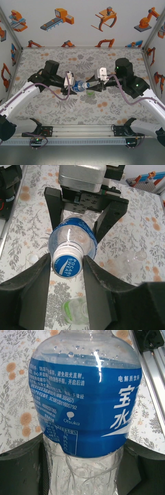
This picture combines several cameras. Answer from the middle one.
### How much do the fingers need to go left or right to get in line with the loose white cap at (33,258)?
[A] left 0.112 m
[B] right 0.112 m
A

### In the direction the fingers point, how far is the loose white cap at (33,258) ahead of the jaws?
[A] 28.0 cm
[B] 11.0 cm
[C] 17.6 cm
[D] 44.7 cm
C

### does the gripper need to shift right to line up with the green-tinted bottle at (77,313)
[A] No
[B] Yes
B

